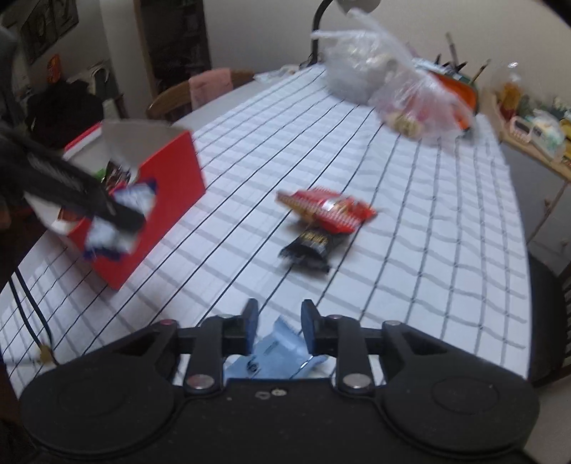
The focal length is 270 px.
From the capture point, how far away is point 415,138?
1.580 ft

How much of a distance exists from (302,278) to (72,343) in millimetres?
294

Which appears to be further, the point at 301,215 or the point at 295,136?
the point at 295,136

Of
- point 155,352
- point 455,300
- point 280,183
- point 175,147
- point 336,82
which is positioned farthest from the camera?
point 336,82

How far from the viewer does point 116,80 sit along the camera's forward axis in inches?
56.63

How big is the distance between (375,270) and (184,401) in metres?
0.273

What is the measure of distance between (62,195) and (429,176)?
0.484 m

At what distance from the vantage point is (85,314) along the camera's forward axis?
259 mm

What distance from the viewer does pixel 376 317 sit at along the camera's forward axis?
0.253 m

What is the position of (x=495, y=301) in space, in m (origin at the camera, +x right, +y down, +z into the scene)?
(0.267, 0.072, 0.245)

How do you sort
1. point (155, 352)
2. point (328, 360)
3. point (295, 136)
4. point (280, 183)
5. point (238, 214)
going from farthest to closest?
point (295, 136)
point (280, 183)
point (238, 214)
point (328, 360)
point (155, 352)

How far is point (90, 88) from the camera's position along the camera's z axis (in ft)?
4.267

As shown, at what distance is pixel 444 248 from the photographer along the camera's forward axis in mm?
302

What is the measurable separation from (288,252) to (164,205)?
174mm

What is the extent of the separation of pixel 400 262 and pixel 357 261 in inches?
2.13

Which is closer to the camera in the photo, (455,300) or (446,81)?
(455,300)

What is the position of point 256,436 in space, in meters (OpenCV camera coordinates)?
(-0.005, 0.037, 0.041)

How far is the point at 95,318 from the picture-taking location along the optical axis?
256 mm

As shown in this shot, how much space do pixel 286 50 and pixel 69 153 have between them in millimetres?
944

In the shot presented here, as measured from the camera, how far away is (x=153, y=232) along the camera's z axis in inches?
12.47

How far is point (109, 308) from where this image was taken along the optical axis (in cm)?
26.6

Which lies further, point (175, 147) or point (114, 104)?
point (114, 104)

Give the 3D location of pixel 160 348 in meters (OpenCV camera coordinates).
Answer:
(-0.036, 0.032, 0.070)
